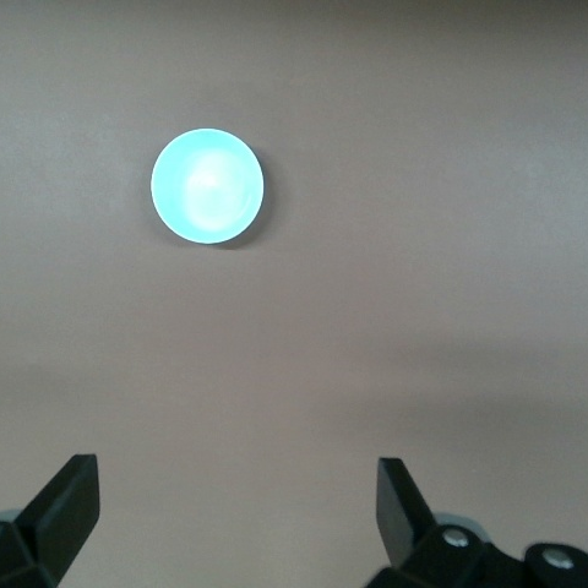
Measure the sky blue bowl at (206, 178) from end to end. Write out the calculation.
Real size ≈ 12.3 cm
Edges: (207, 129), (207, 243)
Apparent size = 243 - 129 = 114 px
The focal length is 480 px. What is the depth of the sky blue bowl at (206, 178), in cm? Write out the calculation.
Distance from the camera = focal length * real size / apparent size = 480 * 12.3 / 114 = 51.8 cm
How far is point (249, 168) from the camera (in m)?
0.52
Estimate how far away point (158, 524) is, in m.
0.59
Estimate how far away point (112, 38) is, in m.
0.54
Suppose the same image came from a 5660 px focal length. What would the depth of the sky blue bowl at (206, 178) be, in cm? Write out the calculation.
Distance from the camera = focal length * real size / apparent size = 5660 * 12.3 / 114 = 610.7 cm
